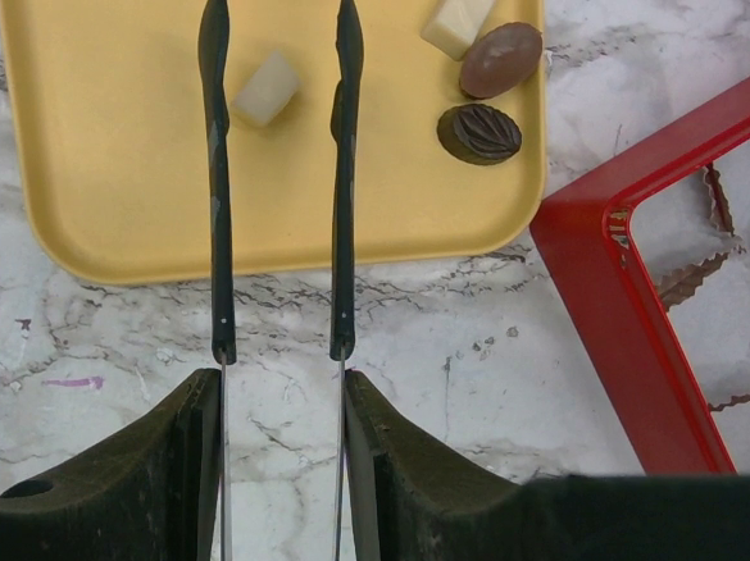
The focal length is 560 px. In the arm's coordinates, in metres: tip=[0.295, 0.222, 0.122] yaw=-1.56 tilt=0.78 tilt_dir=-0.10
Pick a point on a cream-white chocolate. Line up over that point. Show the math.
Cream-white chocolate: pixel (267, 89)
Spot straight below the gripper: (266, 329)
Offset right in the picture ≈ 0.001 m
Offset up in the picture ≈ 0.098 m
Picture right, in the arm's axes = (cos(yaw), sin(yaw)) = (cos(-1.56), sin(-1.56)) = (0.011, -1.000)
Picture up, in the arm's axes = (-sin(yaw), cos(yaw)) = (1.000, 0.011)
Move = offset right * picture right + offset up * picture up = 0.001 * (0.011, -1.000) + 0.098 * (1.000, 0.011) = (0.098, 0.000) m
New position = tip + move = (0.295, 0.222) + (0.098, 0.000) = (0.393, 0.222) m
Length of the move = sqrt(0.098^2 + 0.000^2) = 0.098 m
Already lined up (within 0.02 m)? 0.098 >= 0.02, so no
